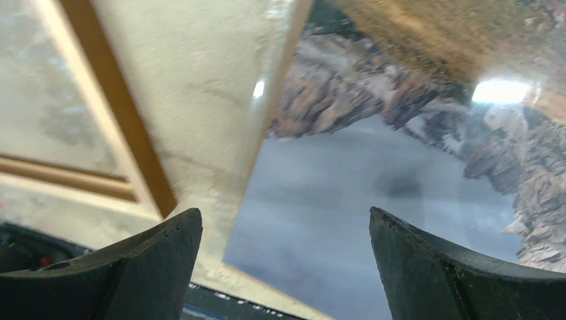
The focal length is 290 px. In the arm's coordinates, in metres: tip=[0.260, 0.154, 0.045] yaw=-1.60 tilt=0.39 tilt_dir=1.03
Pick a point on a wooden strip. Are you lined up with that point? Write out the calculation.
Wooden strip: pixel (71, 23)
Where the gripper would land: (302, 179)
Offset right in the picture ≈ -0.117 m
Offset up in the picture ≈ 0.082 m
Picture right, in the arm's axes = (cos(yaw), sin(yaw)) = (cos(-1.60), sin(-1.60)) = (-0.029, -1.000)
Picture up, in the arm's axes = (-sin(yaw), cos(yaw)) = (1.000, -0.029)
Move = offset right × picture right + offset up × picture up = -0.117 × (-0.029, -1.000) + 0.082 × (1.000, -0.029) = (0.085, 0.115) m
New position = tip + move = (0.260, 0.154) + (0.085, 0.115) = (0.345, 0.269) m
Distance to move = √(0.085² + 0.115²) = 0.143 m
Lined up (within 0.02 m)? 0.143 ≥ 0.02, so no
